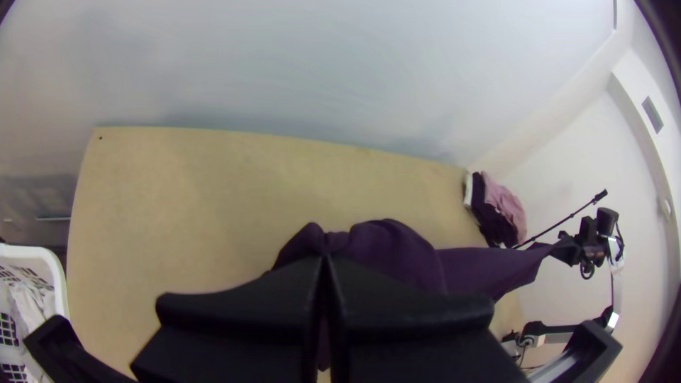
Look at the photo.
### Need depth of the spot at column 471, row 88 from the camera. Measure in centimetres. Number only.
56.8

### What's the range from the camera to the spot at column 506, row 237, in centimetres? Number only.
69.9

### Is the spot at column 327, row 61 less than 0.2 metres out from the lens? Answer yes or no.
no

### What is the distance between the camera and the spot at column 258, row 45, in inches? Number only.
12.8

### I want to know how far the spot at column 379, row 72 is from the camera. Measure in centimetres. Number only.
45.0

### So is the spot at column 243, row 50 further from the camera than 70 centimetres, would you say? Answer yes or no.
no

